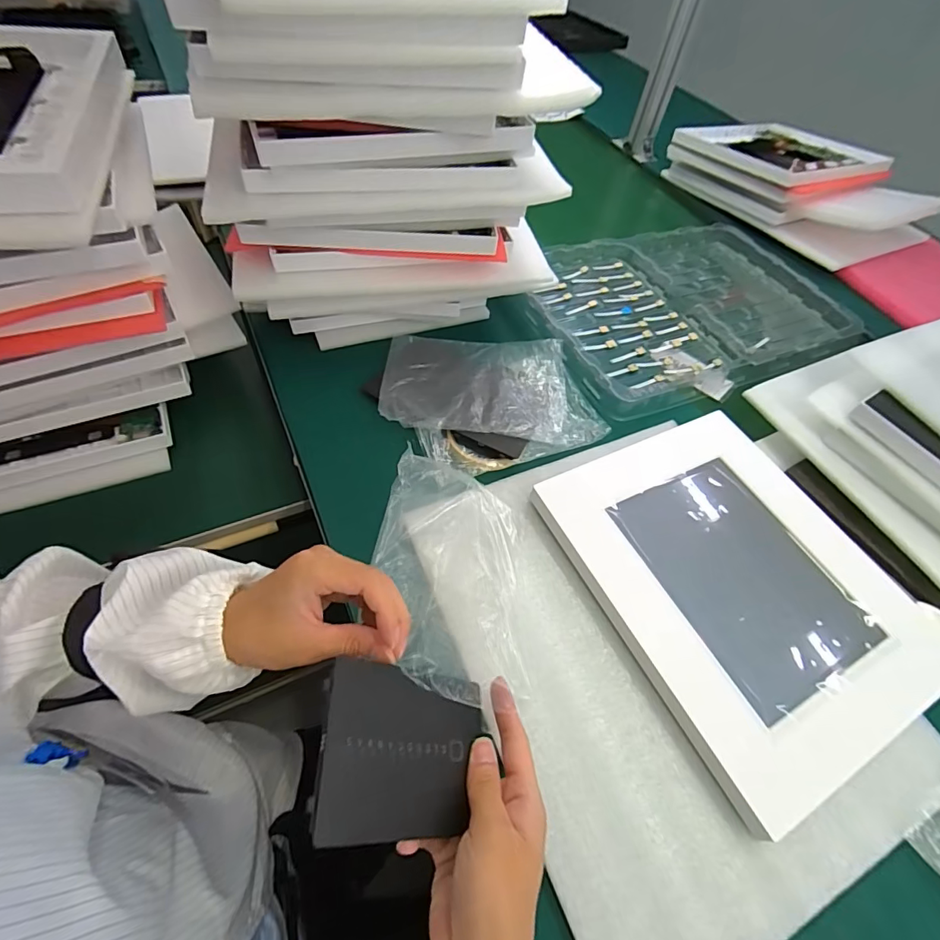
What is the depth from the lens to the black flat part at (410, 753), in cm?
26.8
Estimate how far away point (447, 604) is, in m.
0.346
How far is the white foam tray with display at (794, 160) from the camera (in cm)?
84.8
